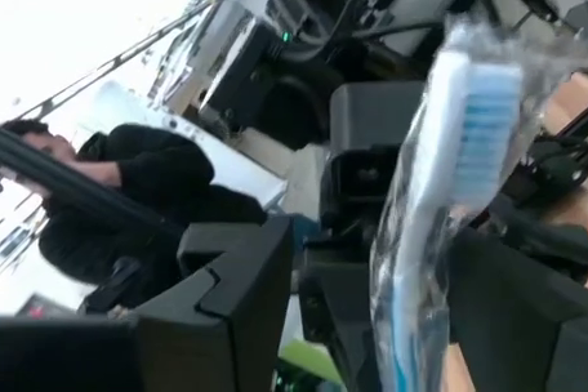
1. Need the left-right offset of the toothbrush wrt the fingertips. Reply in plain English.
16 mm to the right, approximately.
